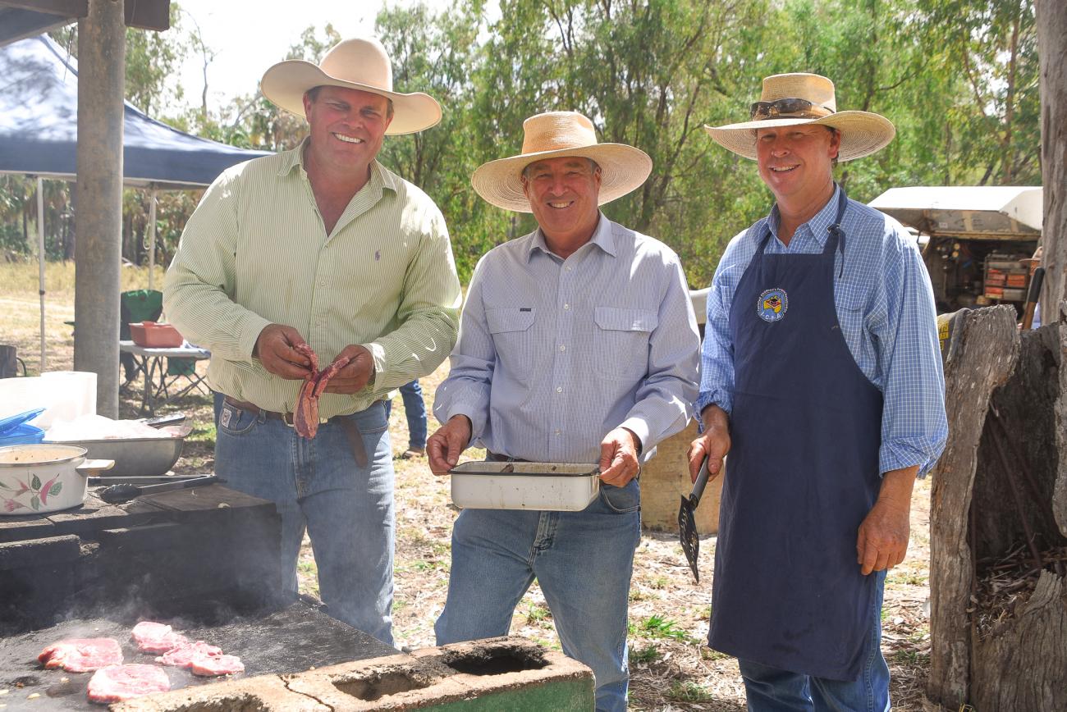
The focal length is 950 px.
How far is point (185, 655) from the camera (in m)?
2.08
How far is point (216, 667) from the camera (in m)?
2.03
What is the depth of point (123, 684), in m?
1.88
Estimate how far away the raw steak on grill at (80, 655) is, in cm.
203.3
